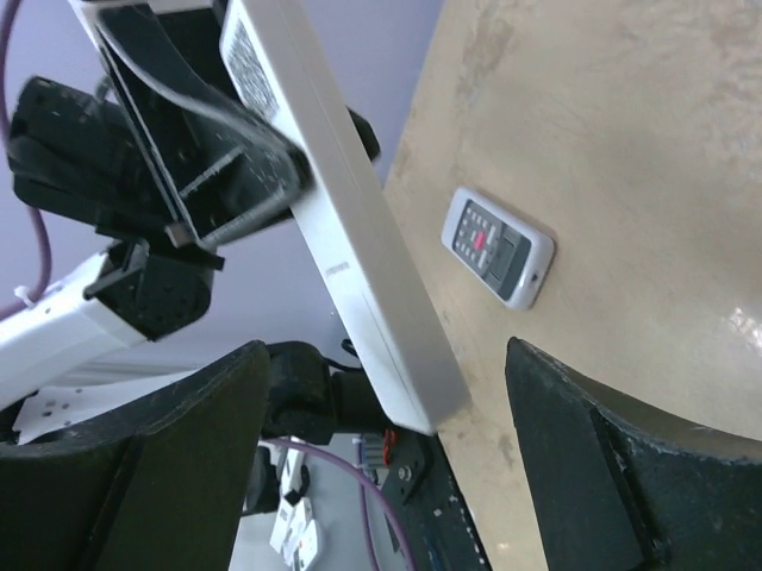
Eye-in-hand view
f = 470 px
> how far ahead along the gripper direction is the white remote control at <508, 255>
Roughly 5.6 inches.
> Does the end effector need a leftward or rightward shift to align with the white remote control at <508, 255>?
Right.
